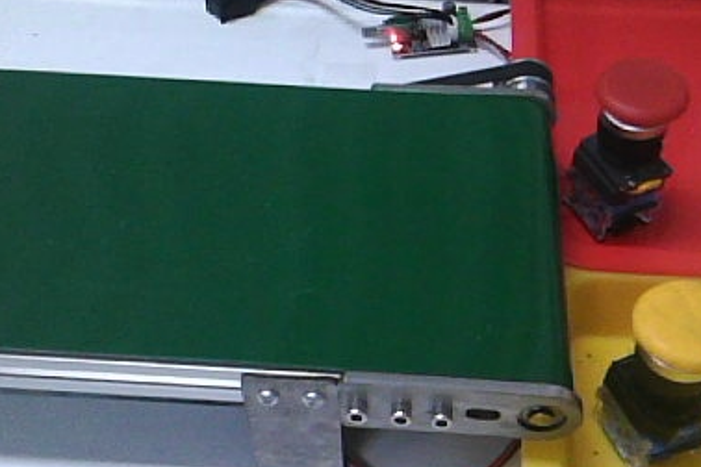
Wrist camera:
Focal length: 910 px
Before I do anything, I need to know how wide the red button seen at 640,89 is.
About 3.5 cm.
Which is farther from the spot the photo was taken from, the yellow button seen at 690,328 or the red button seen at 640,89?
The red button.
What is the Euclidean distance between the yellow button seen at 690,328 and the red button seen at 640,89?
About 12.3 cm.
